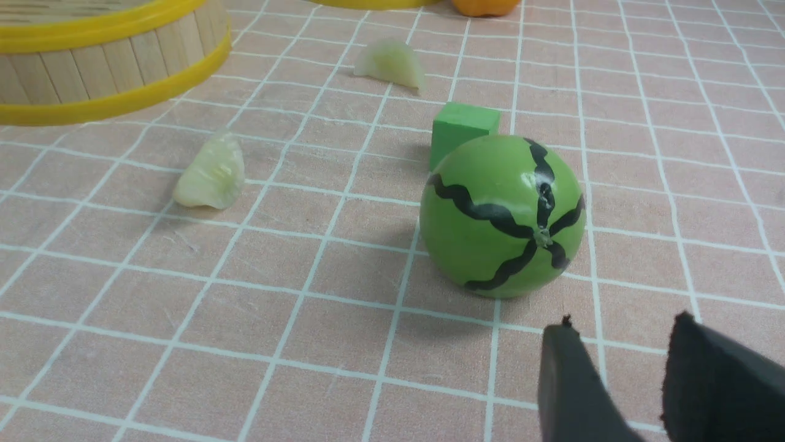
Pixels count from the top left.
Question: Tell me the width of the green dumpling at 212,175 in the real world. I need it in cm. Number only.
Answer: 3.3

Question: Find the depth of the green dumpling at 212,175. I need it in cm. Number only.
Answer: 32.1

